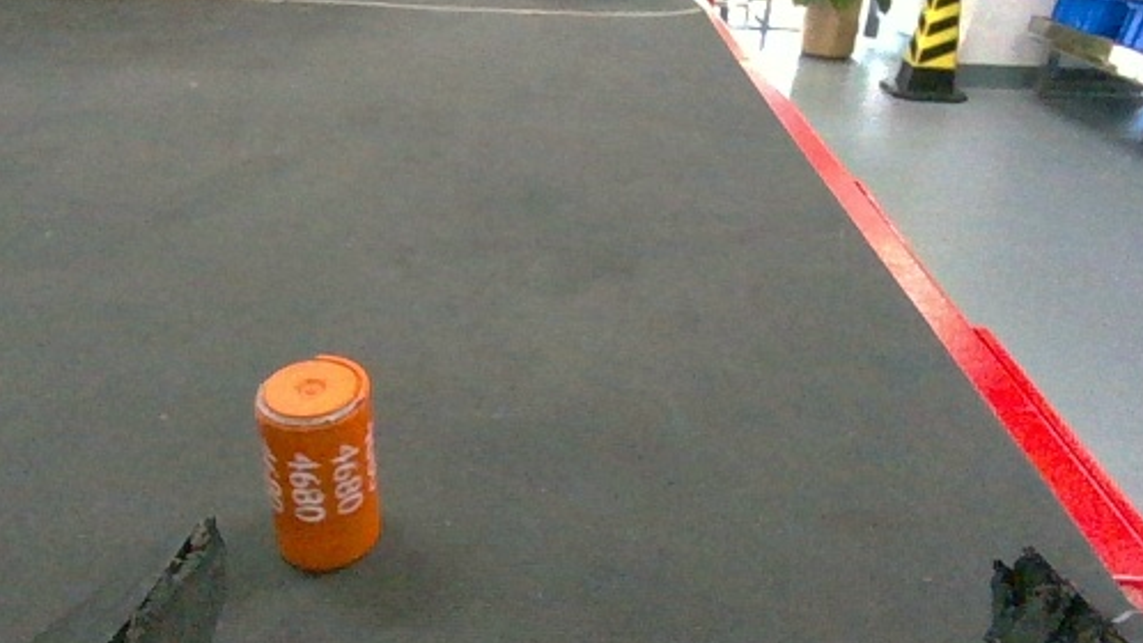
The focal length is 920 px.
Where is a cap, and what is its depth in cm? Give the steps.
Position in the image: (315, 389)
Opposite edges: (260, 391), (366, 391)
Size in the image = 366 - 260 = 106 px
True size ≈ 3.9 cm
Depth = focal length * true size / size in the image = 920 * 3.9 / 106 = 33.8 cm
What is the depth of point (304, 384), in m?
0.355
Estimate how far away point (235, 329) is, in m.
0.538
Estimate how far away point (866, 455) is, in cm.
44.6
